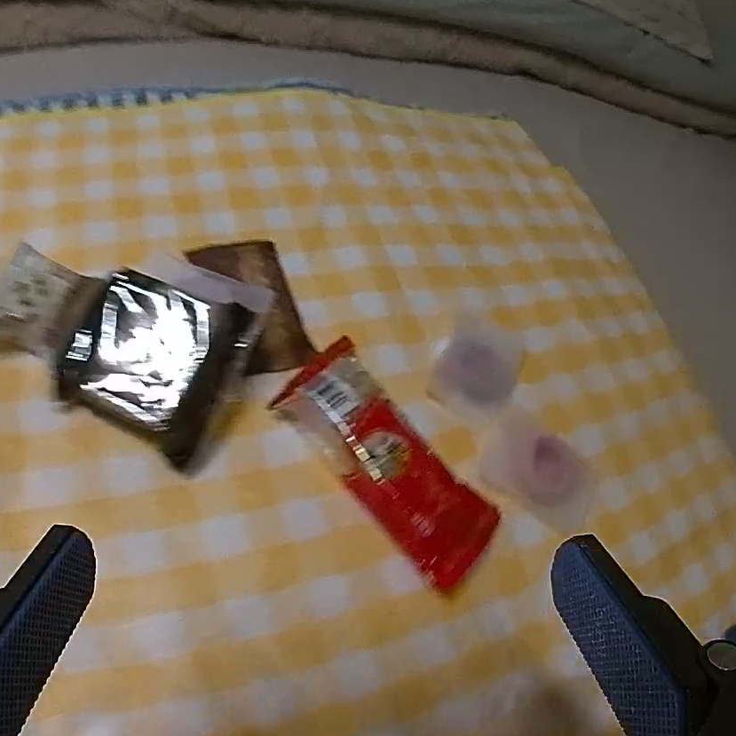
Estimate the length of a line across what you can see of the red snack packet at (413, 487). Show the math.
True size ≈ 11.8 cm
Endpoints: (303, 367), (477, 556)
Size in the image = √((477 − 303)² + (556 − 367)²) = 257 px
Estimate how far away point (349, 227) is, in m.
0.337
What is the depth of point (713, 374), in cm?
36.0
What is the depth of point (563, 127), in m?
0.527
